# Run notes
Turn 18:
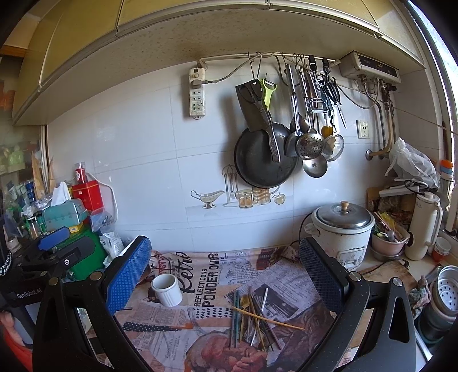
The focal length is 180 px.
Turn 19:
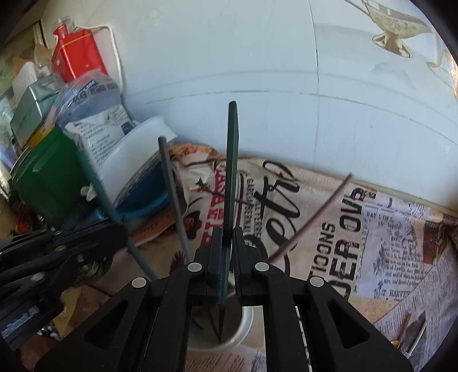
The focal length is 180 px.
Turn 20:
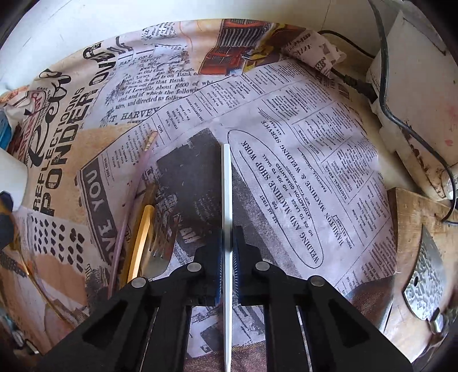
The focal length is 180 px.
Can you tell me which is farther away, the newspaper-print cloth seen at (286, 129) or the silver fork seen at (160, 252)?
newspaper-print cloth
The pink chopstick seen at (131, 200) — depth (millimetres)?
134
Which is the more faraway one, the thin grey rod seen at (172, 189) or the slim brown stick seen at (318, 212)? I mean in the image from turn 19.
slim brown stick
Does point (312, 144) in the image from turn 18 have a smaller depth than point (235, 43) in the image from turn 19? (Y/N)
N
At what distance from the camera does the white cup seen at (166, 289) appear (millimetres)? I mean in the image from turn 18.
466
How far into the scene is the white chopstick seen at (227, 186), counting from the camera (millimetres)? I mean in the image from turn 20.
130
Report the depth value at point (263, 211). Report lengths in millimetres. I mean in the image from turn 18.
699
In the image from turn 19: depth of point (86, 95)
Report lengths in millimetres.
201
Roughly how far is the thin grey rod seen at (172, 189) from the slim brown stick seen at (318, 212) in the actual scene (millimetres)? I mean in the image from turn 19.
232
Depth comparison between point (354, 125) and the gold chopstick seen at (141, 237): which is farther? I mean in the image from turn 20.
point (354, 125)
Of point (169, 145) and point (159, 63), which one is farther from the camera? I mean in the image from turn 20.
point (159, 63)
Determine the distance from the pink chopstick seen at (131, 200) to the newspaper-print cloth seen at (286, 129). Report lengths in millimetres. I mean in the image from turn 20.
151
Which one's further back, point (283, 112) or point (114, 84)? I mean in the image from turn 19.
point (114, 84)
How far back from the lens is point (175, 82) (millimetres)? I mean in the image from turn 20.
175
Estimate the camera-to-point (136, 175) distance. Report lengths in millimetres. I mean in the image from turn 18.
683
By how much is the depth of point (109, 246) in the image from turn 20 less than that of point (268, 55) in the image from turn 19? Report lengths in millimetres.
42
